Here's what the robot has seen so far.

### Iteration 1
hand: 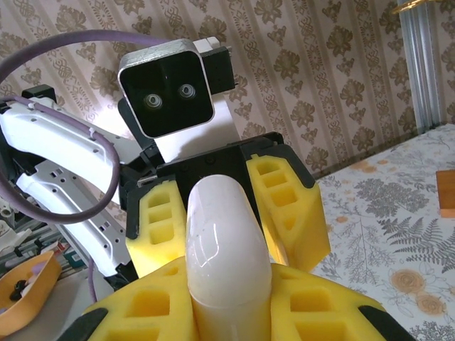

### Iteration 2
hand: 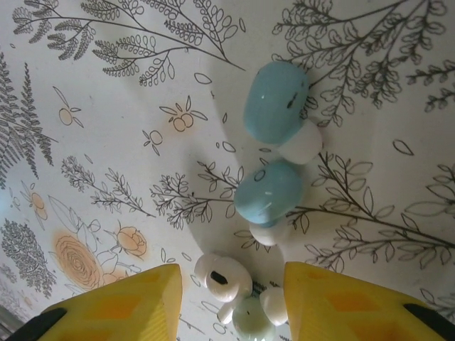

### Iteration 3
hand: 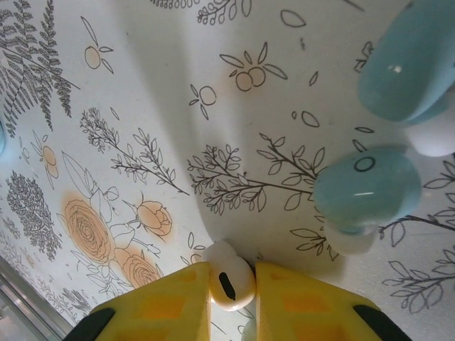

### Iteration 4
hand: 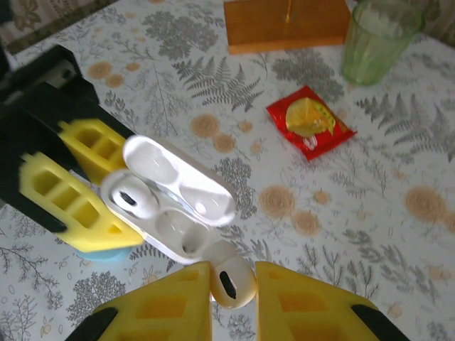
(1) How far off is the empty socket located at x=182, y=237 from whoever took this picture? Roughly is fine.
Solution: 0.13 m
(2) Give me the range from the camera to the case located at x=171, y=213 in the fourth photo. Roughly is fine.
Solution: 0.13 m
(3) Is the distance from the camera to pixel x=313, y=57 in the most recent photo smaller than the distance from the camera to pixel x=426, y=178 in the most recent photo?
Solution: No
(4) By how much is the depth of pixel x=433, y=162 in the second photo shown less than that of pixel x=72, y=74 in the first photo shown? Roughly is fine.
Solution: 0.57 m
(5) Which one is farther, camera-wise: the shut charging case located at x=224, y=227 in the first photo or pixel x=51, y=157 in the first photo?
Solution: Pixel x=51, y=157 in the first photo
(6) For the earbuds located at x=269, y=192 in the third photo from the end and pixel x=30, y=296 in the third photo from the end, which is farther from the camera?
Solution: Pixel x=30, y=296 in the third photo from the end
